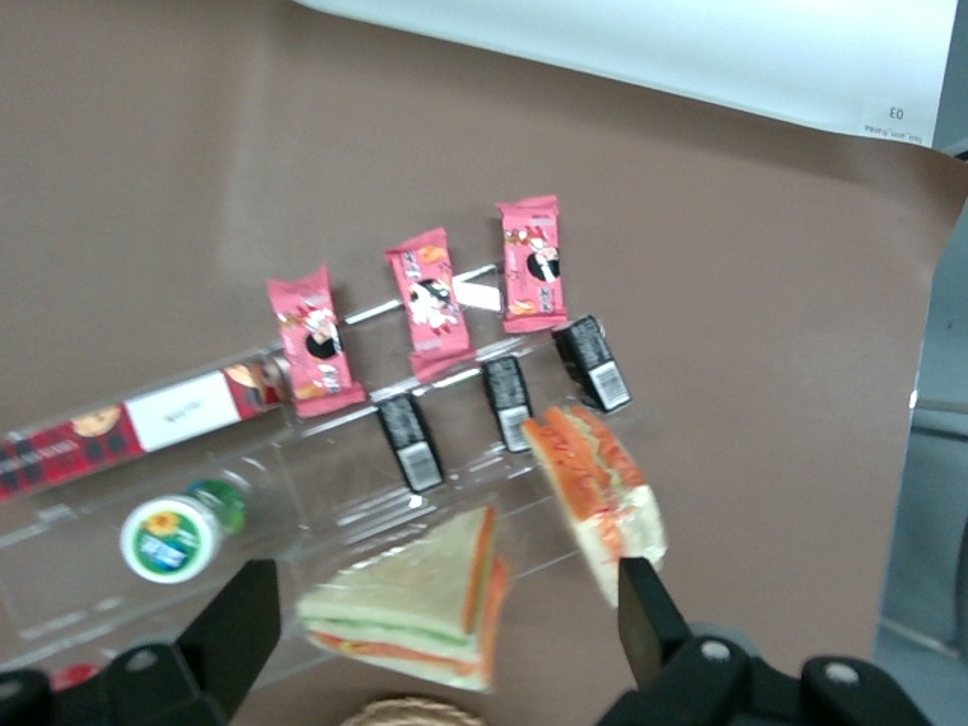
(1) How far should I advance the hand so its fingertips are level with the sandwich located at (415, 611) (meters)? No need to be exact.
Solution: 0.17
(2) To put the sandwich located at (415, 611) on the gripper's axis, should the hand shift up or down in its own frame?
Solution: down
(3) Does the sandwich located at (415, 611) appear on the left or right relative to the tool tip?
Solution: left
